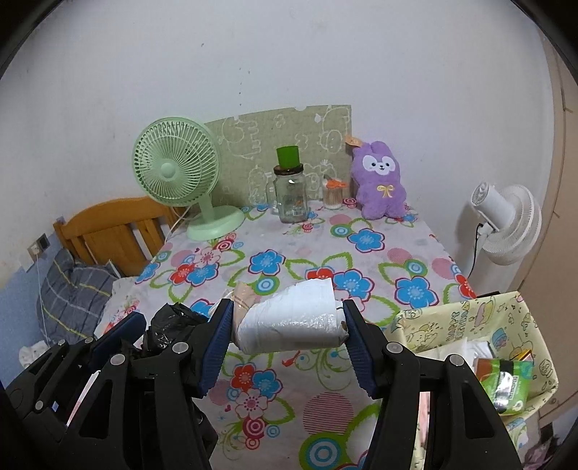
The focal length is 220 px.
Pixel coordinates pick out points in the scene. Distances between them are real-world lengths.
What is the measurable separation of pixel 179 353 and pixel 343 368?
0.779 feet

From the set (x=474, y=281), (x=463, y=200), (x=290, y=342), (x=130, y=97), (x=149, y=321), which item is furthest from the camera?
(x=474, y=281)

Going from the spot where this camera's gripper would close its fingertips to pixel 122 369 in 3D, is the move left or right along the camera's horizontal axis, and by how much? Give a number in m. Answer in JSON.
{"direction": "left", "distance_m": 0.060}

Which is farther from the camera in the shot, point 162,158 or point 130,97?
point 130,97

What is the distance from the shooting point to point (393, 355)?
0.068 m

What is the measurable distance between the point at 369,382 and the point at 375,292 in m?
0.300

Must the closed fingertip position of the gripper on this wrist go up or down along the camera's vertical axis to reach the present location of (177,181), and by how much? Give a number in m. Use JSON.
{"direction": "up", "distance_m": 0.179}

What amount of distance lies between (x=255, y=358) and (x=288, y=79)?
2.082ft

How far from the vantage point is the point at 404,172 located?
0.597 m

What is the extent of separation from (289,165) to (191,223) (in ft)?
1.076

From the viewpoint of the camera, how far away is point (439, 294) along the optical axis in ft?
1.010

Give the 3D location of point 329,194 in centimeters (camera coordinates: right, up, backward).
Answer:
(11.3, 14.2, -57.7)

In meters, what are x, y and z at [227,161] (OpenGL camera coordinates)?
(-0.178, 0.259, -0.618)

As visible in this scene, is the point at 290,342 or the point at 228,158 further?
the point at 228,158

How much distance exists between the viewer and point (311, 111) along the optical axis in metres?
0.524

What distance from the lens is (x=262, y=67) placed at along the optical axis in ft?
1.478

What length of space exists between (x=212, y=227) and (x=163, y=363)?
0.528 m

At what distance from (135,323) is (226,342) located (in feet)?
0.259

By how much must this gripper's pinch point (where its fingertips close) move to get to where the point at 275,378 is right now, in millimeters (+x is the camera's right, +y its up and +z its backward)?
(-16, -129, -119)

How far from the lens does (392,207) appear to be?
50.7cm

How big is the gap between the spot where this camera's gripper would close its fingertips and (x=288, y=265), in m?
0.300

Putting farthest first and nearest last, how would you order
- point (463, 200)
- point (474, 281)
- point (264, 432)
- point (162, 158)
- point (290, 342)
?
point (474, 281)
point (463, 200)
point (162, 158)
point (264, 432)
point (290, 342)

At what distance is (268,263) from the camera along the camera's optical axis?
0.444 metres

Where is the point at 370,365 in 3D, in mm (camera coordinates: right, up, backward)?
(30, -42, -68)

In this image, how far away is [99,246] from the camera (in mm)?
781

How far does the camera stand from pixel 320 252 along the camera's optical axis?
1.477ft

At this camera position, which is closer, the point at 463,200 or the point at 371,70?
the point at 371,70
